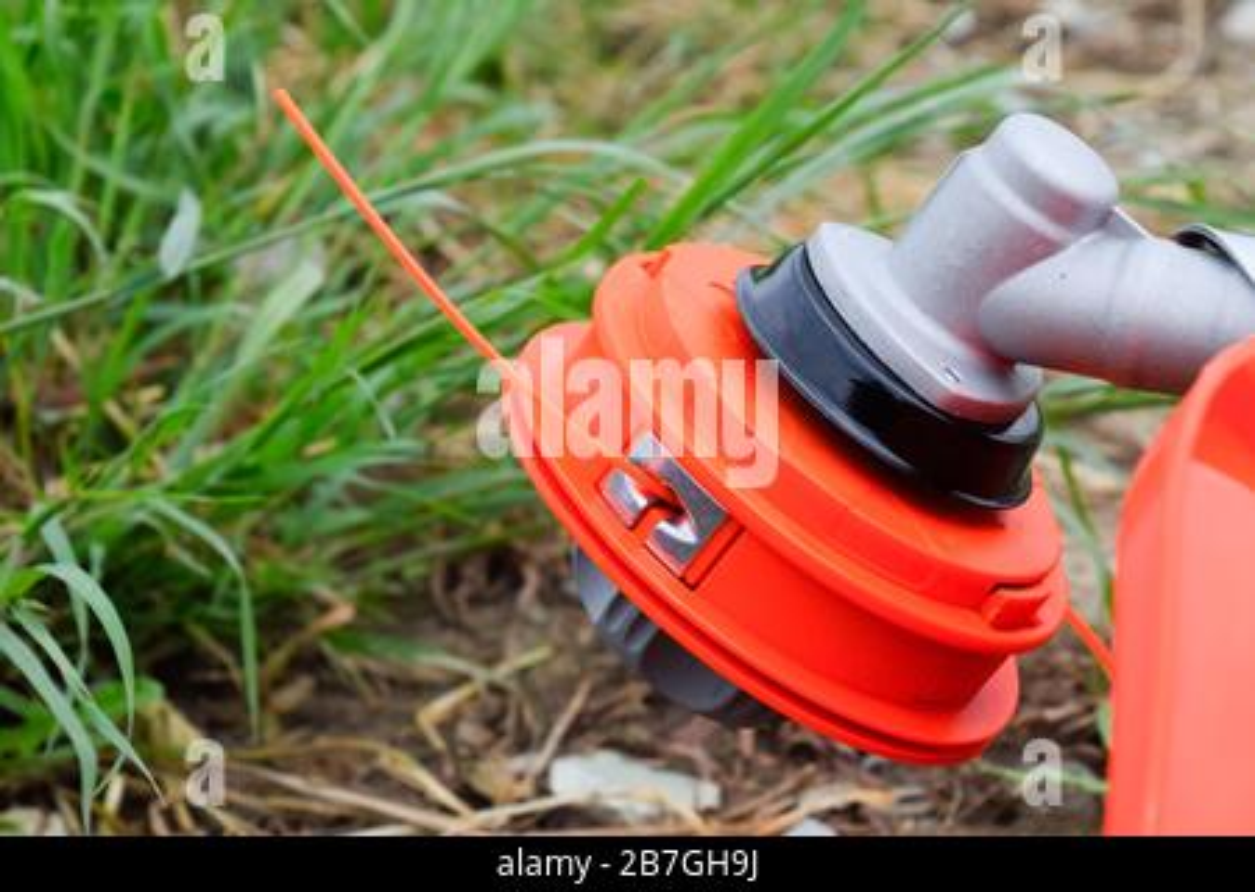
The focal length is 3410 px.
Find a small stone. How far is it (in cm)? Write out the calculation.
Location: (628, 784)
Opposite edges: (550, 773), (720, 801)
Size in the image = sqrt((720 - 550)**2 + (801 - 773)**2) = 172 px
Real size ~ 4.2 cm
Depth = focal length * real size / size in the image = 3410 * 4.2 / 172 = 83.3 cm
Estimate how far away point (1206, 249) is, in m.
0.659
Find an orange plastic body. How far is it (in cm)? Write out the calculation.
Location: (804, 542)
Opposite edges: (548, 330), (1010, 714)
Size in the image = sqrt((1010 - 548)**2 + (714 - 330)**2) = 601 px
Real size ~ 11.8 cm
Depth = focal length * real size / size in the image = 3410 * 11.8 / 601 = 67.0 cm
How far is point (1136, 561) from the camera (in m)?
0.568
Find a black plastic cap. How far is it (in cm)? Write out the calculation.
Location: (879, 394)
Opposite edges: (737, 282), (1022, 500)
Size in the image = sqrt((1022 - 737)**2 + (500 - 282)**2) = 359 px
Real size ~ 7.0 cm
Depth = focal length * real size / size in the image = 3410 * 7.0 / 359 = 66.5 cm
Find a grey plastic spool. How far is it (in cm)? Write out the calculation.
Location: (659, 653)
Opposite edges: (573, 570), (746, 726)
Size in the image = sqrt((746 - 573)**2 + (726 - 570)**2) = 233 px
Real size ~ 4.8 cm
Depth = focal length * real size / size in the image = 3410 * 4.8 / 233 = 70.2 cm
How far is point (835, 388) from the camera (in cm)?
66.2
